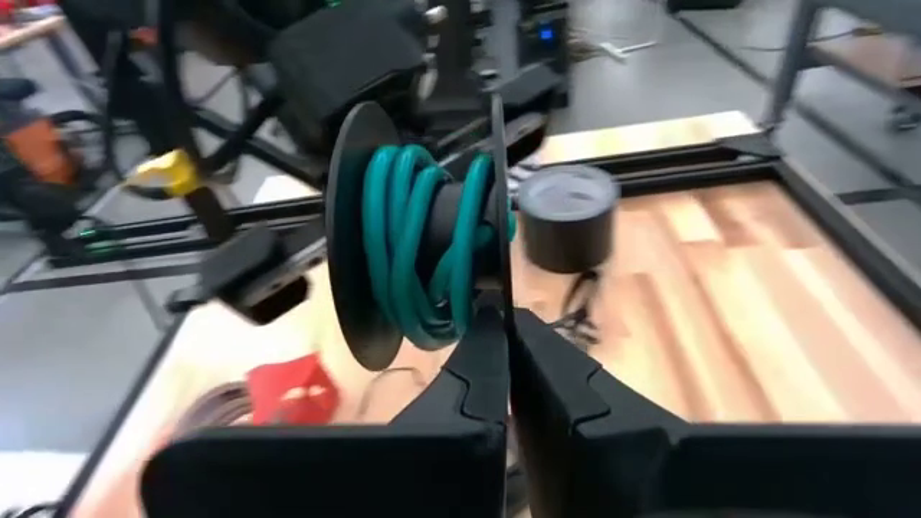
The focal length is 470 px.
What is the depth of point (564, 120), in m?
2.366
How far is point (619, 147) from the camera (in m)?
0.666
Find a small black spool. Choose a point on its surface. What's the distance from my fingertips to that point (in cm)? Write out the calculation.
Where the fingertips would meet: at (503, 333), depth ≈ 10.9 cm
Small black spool: at (567, 196), depth ≈ 48.6 cm
Ahead = object depth - fingertip depth = 48.6 - 10.9 = 37.7 cm
Right of the fingertips ≈ 10.4 cm
Down from the fingertips ≈ -7.9 cm
Straight-line distance = √(ahead² + right² + down²) = √(37.7² + 10.4² + (-7.9)²) = 39.9 cm
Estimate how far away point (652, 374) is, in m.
0.395
